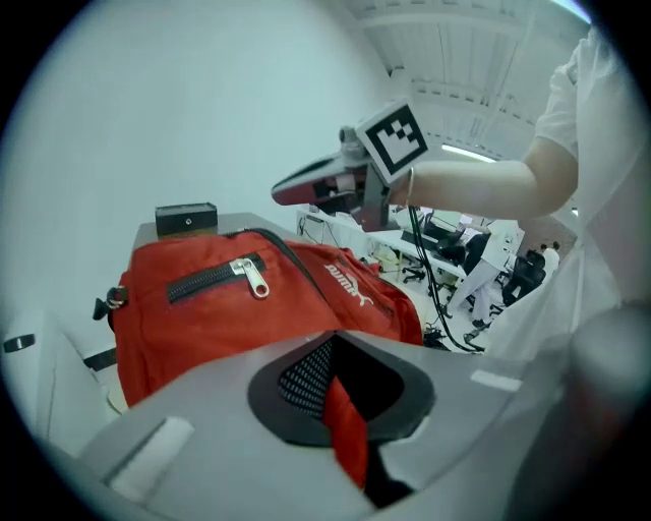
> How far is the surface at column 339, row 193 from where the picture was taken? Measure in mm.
176 mm or so.
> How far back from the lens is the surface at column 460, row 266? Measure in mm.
Close to 754 mm.
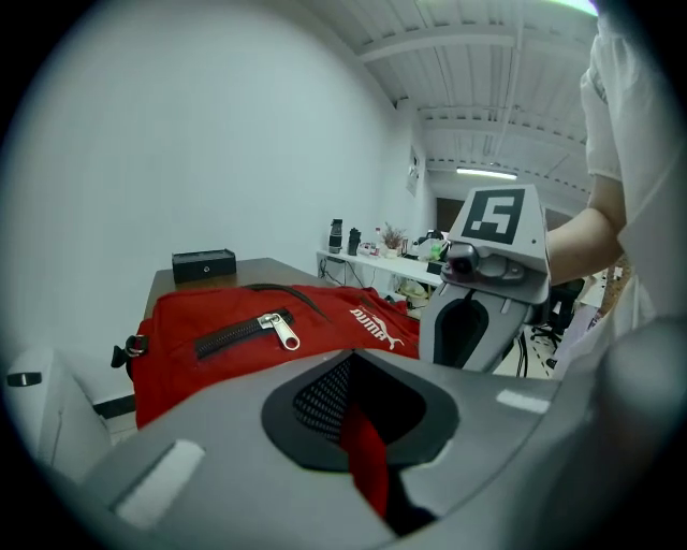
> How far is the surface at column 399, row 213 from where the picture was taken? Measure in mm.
1745 mm or so.
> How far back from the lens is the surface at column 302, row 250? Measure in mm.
Close to 1065 mm.
